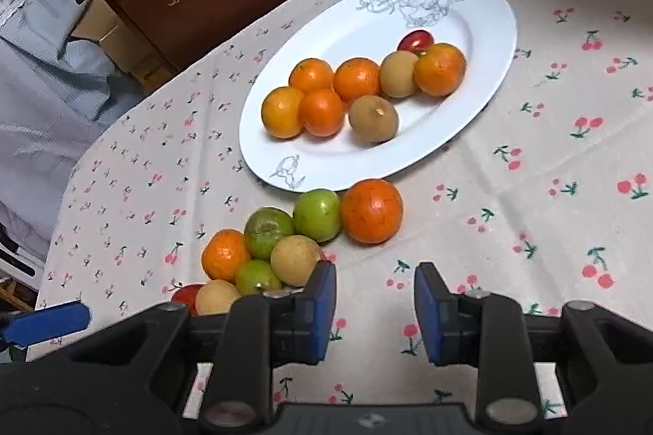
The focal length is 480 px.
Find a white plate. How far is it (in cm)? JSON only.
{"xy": [480, 31], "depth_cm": 29.0}
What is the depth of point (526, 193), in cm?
21.4
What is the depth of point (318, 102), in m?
0.288
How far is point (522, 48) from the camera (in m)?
0.279
